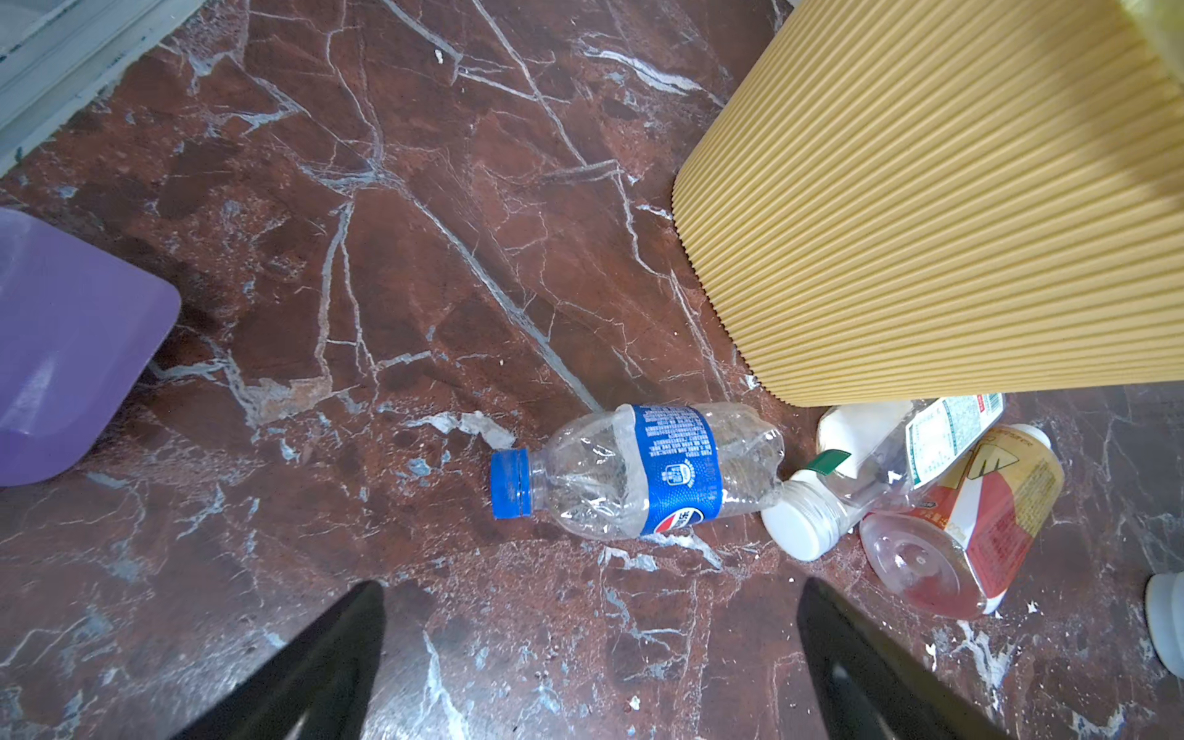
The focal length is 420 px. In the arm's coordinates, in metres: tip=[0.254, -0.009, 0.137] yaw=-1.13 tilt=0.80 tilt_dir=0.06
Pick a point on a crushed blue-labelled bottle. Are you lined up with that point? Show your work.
Crushed blue-labelled bottle: pixel (639, 471)
Spot straight below the gripper: (492, 540)
Offset right in the image: about 0.061 m
Offset up in the image: about 0.032 m
Image right, in the arm's axes = (cos(yaw), sin(yaw)) = (cos(-1.13), sin(-1.13)) = (0.427, -0.904)
Image up, in the arm's axes = (-sin(yaw), cos(yaw)) = (0.904, 0.427)
Move = offset right * image right + offset up * image up = 0.061 * (0.427, -0.904) + 0.032 * (0.904, 0.427) = (0.055, -0.041) m
Goal = tip + move = (0.254, -0.009) + (0.055, -0.041) = (0.309, -0.050) m
Length of the move = sqrt(0.055^2 + (-0.041)^2) = 0.069 m
Lined up (within 0.02 m)? 0.069 >= 0.02, so no
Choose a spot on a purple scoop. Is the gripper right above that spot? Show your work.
Purple scoop: pixel (117, 327)
Spot straight below the gripper: (492, 540)
Offset right in the image: about -0.150 m
Offset up in the image: about 0.081 m
Image right, in the arm's axes = (cos(yaw), sin(yaw)) = (cos(-1.13), sin(-1.13)) = (0.427, -0.904)
Image up, in the arm's axes = (-sin(yaw), cos(yaw)) = (0.904, 0.427)
Move = offset right * image right + offset up * image up = -0.150 * (0.427, -0.904) + 0.081 * (0.904, 0.427) = (0.009, 0.170) m
Goal = tip + move = (0.254, -0.009) + (0.009, 0.170) = (0.263, 0.161) m
Length of the move = sqrt(0.009^2 + 0.170^2) = 0.170 m
Lined up (within 0.02 m)? 0.170 >= 0.02, so no
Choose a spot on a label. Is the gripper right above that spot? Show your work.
Label: pixel (676, 440)
Spot straight below the gripper: (492, 540)
Offset right in the image: about 0.083 m
Offset up in the image: about 0.046 m
Image right, in the arm's axes = (cos(yaw), sin(yaw)) = (cos(-1.13), sin(-1.13)) = (0.427, -0.904)
Image up, in the arm's axes = (-sin(yaw), cos(yaw)) = (0.904, 0.427)
Move = offset right * image right + offset up * image up = 0.083 * (0.427, -0.904) + 0.046 * (0.904, 0.427) = (0.077, -0.055) m
Goal = tip + move = (0.254, -0.009) + (0.077, -0.055) = (0.331, -0.064) m
Length of the move = sqrt(0.077^2 + (-0.055)^2) = 0.095 m
Lined up (within 0.02 m)? 0.095 >= 0.02, so no
